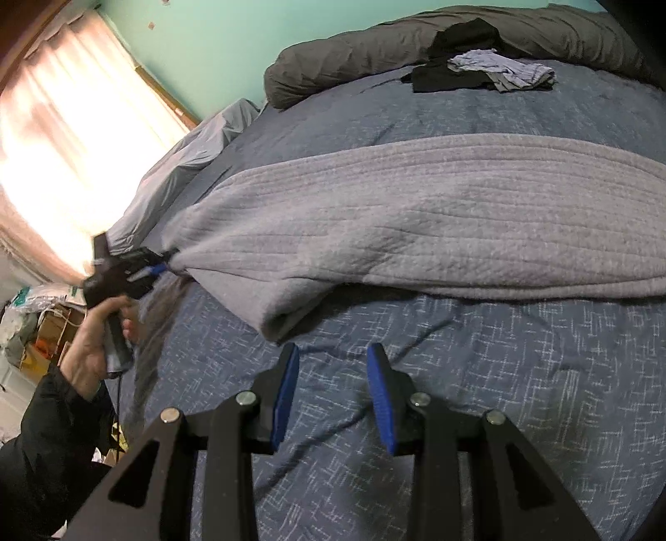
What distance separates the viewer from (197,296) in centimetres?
33.4

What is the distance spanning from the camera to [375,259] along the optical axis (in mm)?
185

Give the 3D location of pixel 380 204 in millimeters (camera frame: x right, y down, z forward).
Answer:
(44, -75, 226)

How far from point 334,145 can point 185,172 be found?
2.594 ft

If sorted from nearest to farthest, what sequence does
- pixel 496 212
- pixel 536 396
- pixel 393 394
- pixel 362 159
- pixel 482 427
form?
pixel 482 427 → pixel 393 394 → pixel 536 396 → pixel 496 212 → pixel 362 159

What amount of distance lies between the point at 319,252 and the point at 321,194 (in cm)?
11.6

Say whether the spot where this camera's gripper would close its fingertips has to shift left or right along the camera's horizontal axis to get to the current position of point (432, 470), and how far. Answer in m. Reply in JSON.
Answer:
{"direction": "right", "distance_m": 0.024}

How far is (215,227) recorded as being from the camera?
0.35m

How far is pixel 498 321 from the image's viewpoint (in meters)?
0.15

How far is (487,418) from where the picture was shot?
6.3 cm

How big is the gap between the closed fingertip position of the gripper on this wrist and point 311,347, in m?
0.08

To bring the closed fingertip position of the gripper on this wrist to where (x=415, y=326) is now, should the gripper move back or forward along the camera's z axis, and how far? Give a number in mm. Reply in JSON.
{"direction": "forward", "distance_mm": 46}

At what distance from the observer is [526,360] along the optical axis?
0.402 ft

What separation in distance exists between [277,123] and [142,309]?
2.527 ft

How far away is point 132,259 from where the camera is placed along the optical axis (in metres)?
0.28

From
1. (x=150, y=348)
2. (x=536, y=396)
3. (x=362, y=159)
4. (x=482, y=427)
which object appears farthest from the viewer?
(x=150, y=348)

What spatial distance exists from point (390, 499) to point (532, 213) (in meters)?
0.22

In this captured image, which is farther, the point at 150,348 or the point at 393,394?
the point at 150,348

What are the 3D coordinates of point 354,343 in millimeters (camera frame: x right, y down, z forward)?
(16, 45, 192)

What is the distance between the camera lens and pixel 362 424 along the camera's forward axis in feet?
0.49

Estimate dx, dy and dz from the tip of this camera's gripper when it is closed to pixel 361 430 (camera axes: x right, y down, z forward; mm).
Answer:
(18, 59, 19)

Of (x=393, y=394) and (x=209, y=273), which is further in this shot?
(x=209, y=273)

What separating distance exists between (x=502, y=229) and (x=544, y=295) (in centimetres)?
5.6

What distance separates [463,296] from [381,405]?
11.3 cm

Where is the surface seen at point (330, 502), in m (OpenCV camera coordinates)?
(-0.002, 0.142, 0.123)

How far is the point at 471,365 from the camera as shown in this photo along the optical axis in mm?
141

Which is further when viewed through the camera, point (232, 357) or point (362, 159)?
point (362, 159)
